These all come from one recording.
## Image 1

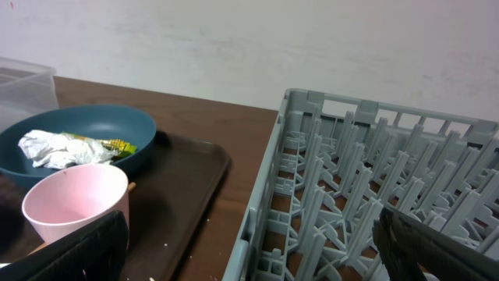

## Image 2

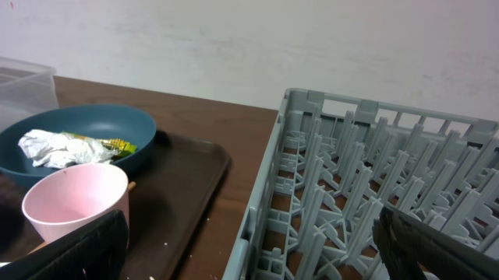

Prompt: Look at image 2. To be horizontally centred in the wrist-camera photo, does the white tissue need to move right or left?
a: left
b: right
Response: b

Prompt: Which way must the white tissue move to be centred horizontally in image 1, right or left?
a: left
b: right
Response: b

